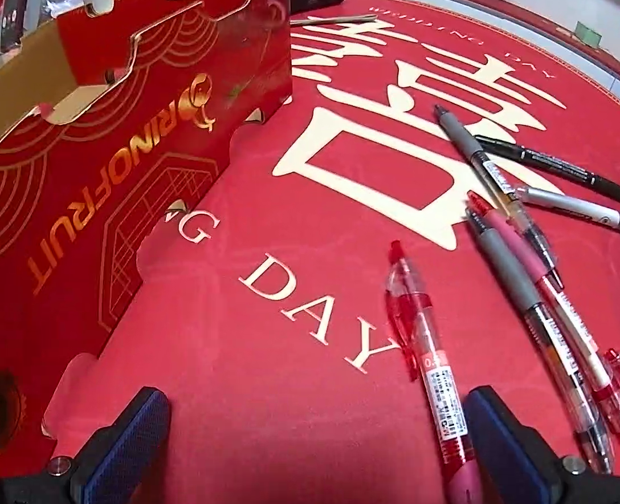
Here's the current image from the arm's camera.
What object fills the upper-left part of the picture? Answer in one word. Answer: Box
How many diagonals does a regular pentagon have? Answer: A regular pentagon has five diagonals.
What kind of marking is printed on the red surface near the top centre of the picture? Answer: It is a large cream-coloured Chinese character.
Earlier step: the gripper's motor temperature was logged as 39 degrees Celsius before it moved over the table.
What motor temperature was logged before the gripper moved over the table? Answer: The logged motor temperature was 39 degrees Celsius.
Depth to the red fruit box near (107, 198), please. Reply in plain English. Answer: The red fruit box near (107, 198) is at a depth of 11 cm.
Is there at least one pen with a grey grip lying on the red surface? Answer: Yes, there are pens with grey grips on the red surface.
